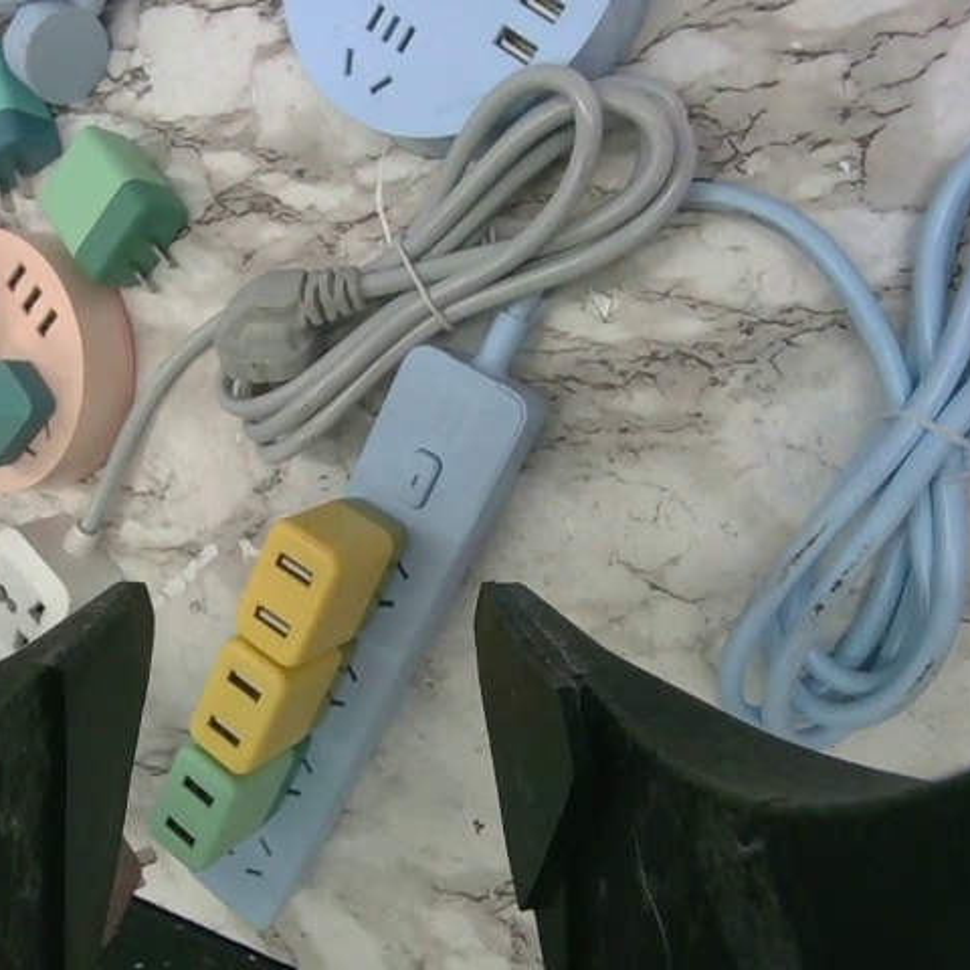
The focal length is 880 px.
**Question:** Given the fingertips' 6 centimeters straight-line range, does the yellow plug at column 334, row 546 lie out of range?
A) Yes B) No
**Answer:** A

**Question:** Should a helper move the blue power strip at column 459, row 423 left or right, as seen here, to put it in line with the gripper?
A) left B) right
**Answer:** A

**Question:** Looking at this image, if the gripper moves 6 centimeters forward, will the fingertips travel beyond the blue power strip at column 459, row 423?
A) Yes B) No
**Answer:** B

